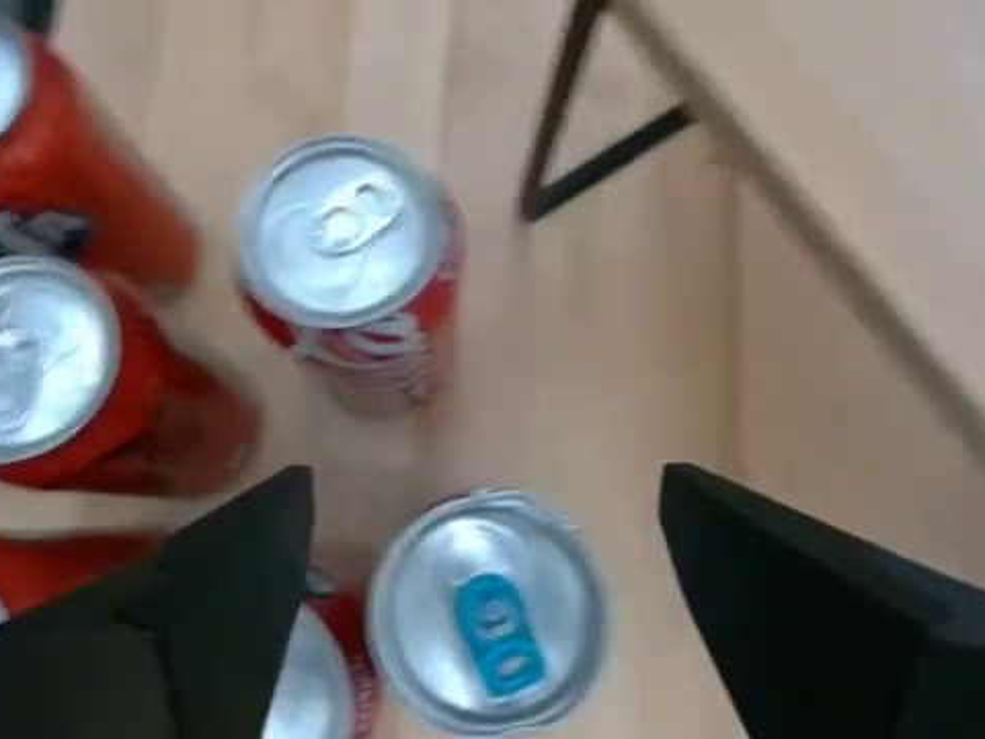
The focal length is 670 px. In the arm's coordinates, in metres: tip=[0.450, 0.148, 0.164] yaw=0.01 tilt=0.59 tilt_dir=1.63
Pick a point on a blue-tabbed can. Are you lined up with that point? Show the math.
Blue-tabbed can: pixel (485, 612)
Spot straight below the gripper: (489, 499)
Gap right in the image ≈ -0.001 m
Gap up in the image ≈ -0.025 m
Image right, in the arm's axes = (cos(yaw), sin(yaw)) = (cos(0.01), sin(0.01)) = (1.000, 0.010)
Image up, in the arm's axes = (-sin(yaw), cos(yaw)) = (-0.010, 1.000)
Move = gap right × image right + gap up × image up = -0.001 × (1.000, 0.010) + (-0.025) × (-0.010, 1.000) = (-0.001, -0.025) m
Goal = tip + move = (0.450, 0.148) + (-0.001, -0.025) = (0.449, 0.123) m
Length of the move = √((-0.001)² + (-0.025)²) = 0.025 m
Lined up (within 0.02 m)? 0.025 ≥ 0.02, so no
